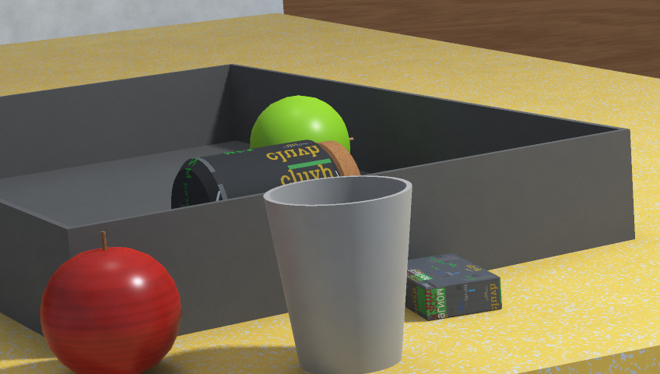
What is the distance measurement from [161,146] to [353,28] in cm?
99.0

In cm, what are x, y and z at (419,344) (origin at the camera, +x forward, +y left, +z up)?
(106.6, -5.0, -8.8)

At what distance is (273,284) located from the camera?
1149 mm

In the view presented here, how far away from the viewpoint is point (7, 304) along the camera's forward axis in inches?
47.12

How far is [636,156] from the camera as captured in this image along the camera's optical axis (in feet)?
5.17

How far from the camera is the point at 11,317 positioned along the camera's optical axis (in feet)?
3.92

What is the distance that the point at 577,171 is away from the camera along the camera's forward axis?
1249 millimetres

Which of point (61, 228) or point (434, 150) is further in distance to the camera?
point (434, 150)

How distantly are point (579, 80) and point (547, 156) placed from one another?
810 mm

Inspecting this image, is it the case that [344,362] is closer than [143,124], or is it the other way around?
[344,362]

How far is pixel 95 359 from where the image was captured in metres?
1.01

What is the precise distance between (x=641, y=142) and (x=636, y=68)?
2501 mm

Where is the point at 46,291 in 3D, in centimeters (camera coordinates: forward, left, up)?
(103.1, 15.4, -5.7)

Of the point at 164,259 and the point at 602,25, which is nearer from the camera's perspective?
the point at 164,259

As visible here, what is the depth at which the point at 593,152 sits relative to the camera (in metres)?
1.25

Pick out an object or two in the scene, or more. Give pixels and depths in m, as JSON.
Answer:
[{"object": "box", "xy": [450, 287], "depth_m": 1.113}]

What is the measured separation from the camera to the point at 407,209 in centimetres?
101.4

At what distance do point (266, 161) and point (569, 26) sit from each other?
289.4 cm
